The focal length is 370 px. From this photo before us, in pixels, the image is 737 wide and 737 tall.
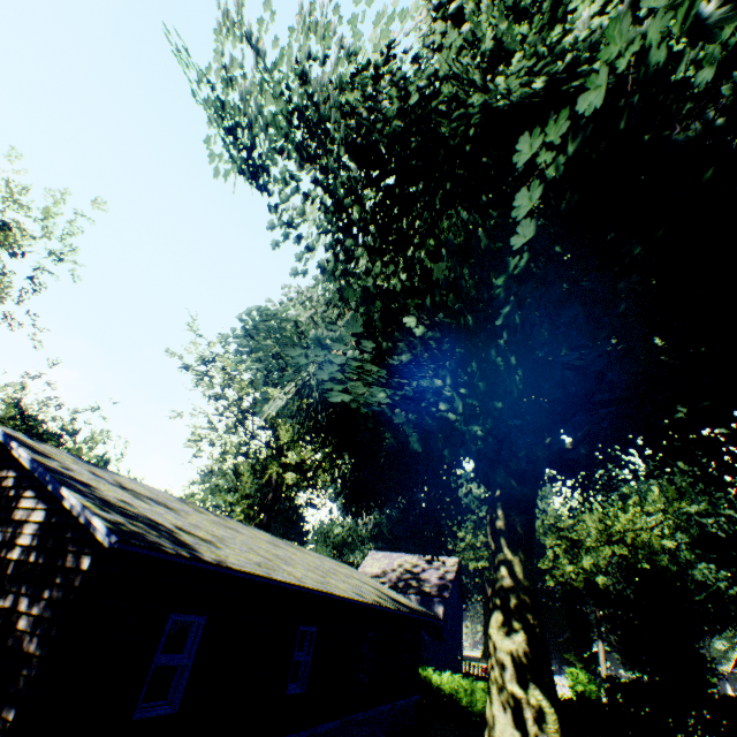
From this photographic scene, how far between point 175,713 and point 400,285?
12709mm

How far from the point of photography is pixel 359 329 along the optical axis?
12.5m

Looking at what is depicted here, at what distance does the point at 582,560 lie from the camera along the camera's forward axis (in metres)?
41.1

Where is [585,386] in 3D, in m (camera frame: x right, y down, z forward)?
(4.91, 0.40, 8.34)

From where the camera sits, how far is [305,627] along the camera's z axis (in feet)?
37.2

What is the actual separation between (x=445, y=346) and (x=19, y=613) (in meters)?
9.12

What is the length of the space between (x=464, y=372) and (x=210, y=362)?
3034cm

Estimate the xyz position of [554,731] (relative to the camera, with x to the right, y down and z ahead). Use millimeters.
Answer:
(4526, 8843, 8969)

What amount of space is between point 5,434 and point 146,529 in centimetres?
515

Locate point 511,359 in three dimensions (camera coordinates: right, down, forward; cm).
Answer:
(273, -16, 702)

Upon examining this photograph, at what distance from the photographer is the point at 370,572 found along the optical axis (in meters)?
43.2

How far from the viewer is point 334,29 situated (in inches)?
239

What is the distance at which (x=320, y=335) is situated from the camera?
12859mm

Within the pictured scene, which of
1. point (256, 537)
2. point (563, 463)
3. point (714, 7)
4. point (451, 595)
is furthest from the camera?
point (451, 595)

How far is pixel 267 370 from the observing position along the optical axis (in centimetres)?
1374

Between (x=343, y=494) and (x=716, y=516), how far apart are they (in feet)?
234

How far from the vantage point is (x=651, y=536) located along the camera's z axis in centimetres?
4041

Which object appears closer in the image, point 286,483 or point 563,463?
point 563,463

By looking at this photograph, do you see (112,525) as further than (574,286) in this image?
No

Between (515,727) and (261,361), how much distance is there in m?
12.8

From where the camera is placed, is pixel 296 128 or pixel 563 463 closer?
pixel 296 128

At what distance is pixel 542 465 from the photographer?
13609 millimetres

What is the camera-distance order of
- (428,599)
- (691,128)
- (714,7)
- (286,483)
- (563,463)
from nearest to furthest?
(714,7) < (691,128) < (563,463) < (286,483) < (428,599)
